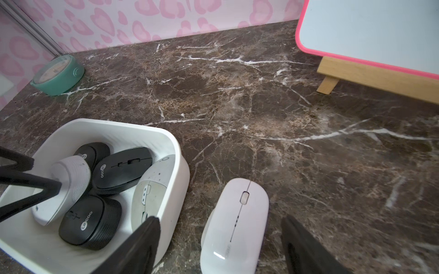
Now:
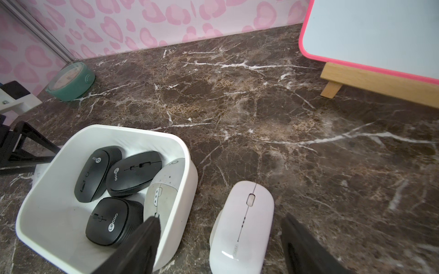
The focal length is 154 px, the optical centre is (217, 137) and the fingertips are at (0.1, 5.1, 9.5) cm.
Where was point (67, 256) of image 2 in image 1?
[36, 254]
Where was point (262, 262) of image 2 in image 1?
[256, 263]
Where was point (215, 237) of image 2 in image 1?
[207, 237]
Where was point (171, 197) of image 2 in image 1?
[160, 195]
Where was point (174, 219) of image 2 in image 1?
[162, 219]
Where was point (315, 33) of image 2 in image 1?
[312, 26]
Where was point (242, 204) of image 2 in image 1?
[235, 203]
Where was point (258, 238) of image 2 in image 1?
[252, 237]
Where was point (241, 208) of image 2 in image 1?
[234, 206]
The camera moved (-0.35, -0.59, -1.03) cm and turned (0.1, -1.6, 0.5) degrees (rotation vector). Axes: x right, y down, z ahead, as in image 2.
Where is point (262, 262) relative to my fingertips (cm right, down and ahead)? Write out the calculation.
Same point in image 1: (256, 263)
Lens distortion: small
Corrected for the turn = (256, 263) rotated by (-0.1, 1.6, -0.5) degrees = (262, 264)
Disparity in y = 264 − 262 = 2 px, too small to triangulate
Estimated depth ≈ 16.1 cm
Right of the camera ≈ 4.7 cm
Down from the camera ≈ 12.2 cm
Offset = (right, down, depth) − fingertips = (4.7, 12.2, 16.1) − (0.1, 5.1, 9.5) = (4.6, 7.1, 6.6) cm
If I closed now, would that point be between the fingertips? no
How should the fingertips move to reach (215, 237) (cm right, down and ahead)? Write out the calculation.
Same point in image 1: (207, 237)
Lens distortion: small
Corrected for the turn = (207, 237) rotated by (-0.1, 1.6, -0.5) degrees = (212, 237)
Disparity in x = 212 − 215 = -3 px, too small to triangulate
Estimated depth ≈ 17.5 cm
Right of the camera ≈ -0.2 cm
Down from the camera ≈ 10.6 cm
Offset = (right, down, depth) − fingertips = (-0.2, 10.6, 17.5) − (0.1, 5.1, 9.5) = (-0.3, 5.5, 8.0) cm
If I closed now, would that point be between the fingertips? no
